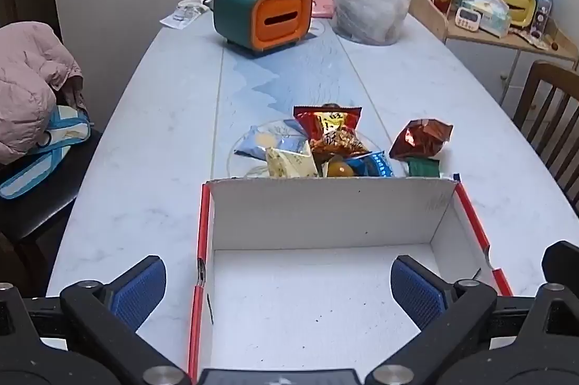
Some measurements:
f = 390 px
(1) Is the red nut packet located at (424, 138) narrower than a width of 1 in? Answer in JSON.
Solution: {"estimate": false}
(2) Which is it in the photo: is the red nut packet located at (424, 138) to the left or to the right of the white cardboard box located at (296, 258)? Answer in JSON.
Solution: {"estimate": "right"}
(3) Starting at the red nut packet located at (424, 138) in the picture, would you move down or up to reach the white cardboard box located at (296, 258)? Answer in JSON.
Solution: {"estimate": "down"}
